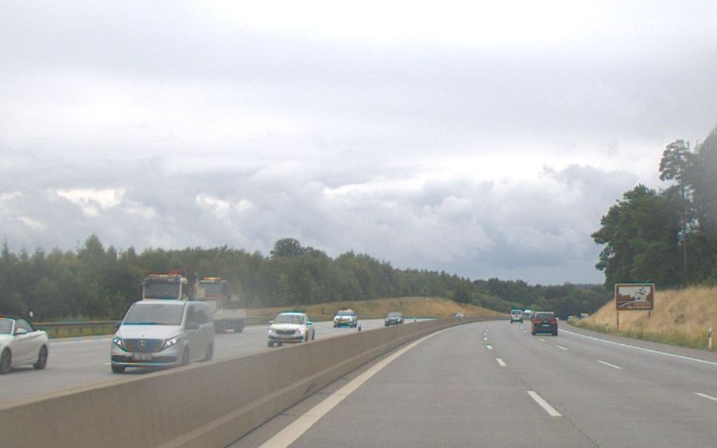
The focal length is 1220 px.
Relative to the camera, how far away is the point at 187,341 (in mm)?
34163

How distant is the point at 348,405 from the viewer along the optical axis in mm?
20260

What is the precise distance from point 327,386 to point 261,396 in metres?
7.88

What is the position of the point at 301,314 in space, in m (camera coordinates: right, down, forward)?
(-2.72, 4.16, 59.30)

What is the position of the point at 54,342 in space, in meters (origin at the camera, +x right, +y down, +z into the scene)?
(-8.41, 3.15, 34.79)

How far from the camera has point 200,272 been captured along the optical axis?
74.2m

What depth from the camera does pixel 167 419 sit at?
37.1 ft

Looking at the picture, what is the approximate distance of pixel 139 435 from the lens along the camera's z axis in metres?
10.3

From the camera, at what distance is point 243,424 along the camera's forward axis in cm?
1484

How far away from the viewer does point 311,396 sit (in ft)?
71.8

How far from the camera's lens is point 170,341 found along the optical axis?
112 ft

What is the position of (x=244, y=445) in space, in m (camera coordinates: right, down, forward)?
(-1.31, 2.42, 14.12)

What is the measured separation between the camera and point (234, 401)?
48.3 feet
